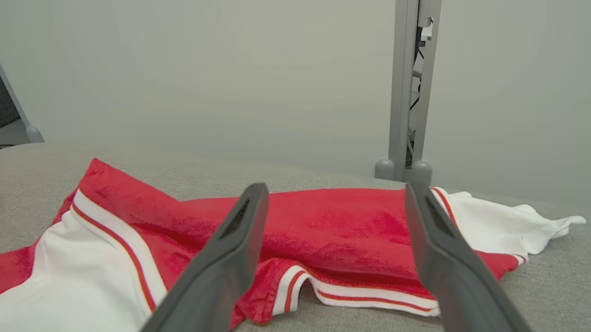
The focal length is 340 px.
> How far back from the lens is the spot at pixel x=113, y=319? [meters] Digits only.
0.216
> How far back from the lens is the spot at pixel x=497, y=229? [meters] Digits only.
0.269
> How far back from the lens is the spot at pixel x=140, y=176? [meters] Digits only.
0.427
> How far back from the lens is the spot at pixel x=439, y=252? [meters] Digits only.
0.077
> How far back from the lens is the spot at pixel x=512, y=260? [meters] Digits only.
0.223
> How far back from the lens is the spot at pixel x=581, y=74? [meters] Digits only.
0.470
